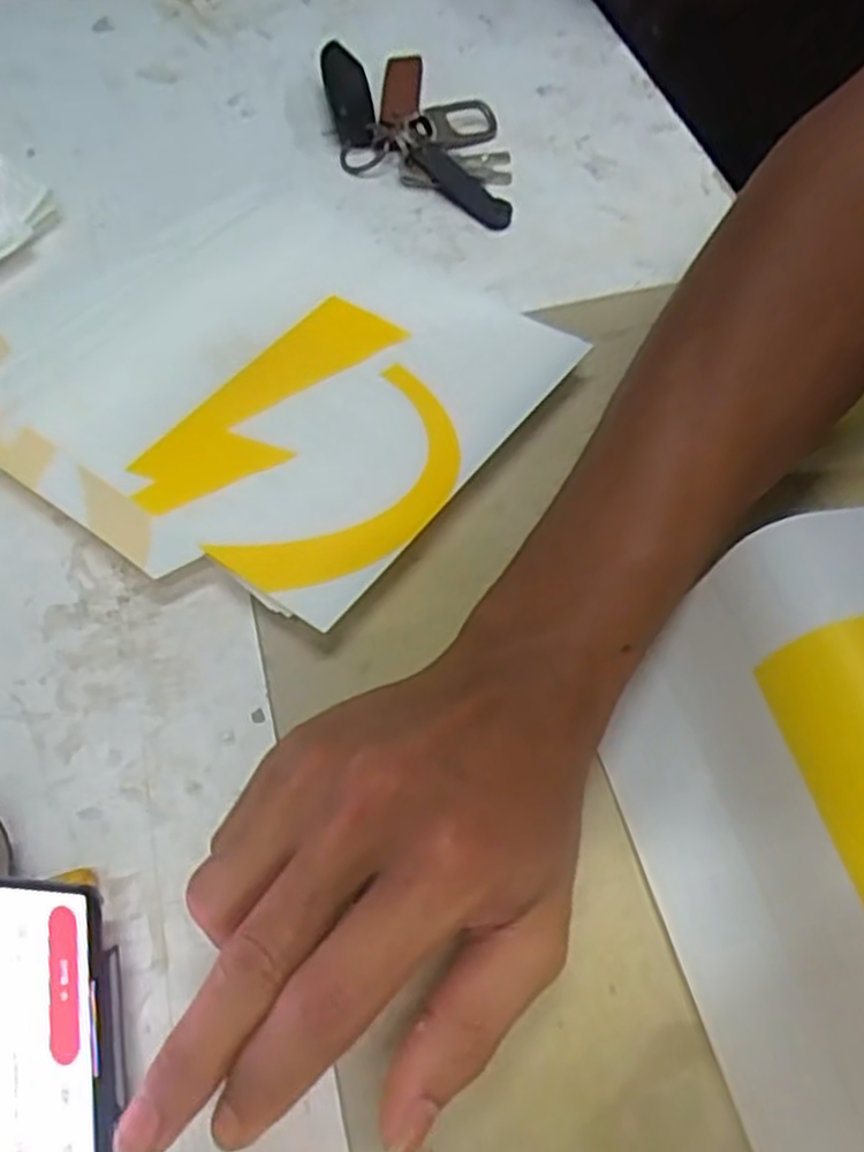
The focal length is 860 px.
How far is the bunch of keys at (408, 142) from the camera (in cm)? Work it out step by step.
Edges: (327, 42), (505, 230)
Physical size ≈ 14.1 cm
Size in pixels = √((505 − 327)² + (230 − 42)²) = 259 px
Distance = focal length × physical size / size in pixels = 860 × 14.1 / 259 = 46.8 cm
